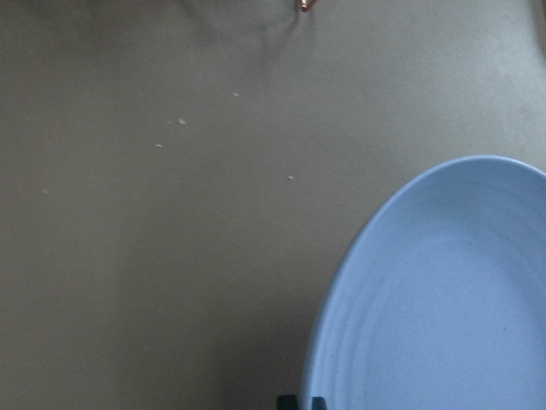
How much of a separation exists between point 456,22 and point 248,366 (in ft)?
0.998

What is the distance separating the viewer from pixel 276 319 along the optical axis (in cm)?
22.1

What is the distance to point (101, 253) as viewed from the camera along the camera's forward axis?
187 mm

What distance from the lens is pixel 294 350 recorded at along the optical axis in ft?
0.727

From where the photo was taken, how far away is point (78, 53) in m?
0.196

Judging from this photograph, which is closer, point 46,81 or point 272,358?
point 46,81

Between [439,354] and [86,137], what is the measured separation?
0.665 feet

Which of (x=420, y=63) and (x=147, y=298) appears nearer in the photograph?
(x=147, y=298)

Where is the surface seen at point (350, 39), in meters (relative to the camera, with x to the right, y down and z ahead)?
(0.052, -0.114, 0.270)

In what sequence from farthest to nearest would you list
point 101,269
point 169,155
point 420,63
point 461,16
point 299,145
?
point 461,16 > point 420,63 > point 299,145 > point 169,155 > point 101,269

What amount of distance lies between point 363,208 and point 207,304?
116 mm

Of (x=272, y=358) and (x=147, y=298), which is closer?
(x=147, y=298)

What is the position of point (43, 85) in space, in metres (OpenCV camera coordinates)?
(-0.109, -0.058, 0.188)

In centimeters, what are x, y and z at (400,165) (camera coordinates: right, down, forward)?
(8.7, -2.9, 27.3)

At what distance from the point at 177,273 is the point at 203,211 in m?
0.035

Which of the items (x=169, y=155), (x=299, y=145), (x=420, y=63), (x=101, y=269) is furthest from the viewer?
(x=420, y=63)

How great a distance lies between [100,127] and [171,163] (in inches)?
1.49

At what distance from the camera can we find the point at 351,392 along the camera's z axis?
17.1cm

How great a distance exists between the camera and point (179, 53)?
0.715ft

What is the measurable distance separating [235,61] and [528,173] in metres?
0.171

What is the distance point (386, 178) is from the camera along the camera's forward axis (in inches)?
10.49

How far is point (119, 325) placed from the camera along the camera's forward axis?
18.6cm

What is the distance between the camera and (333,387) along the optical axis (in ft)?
0.546
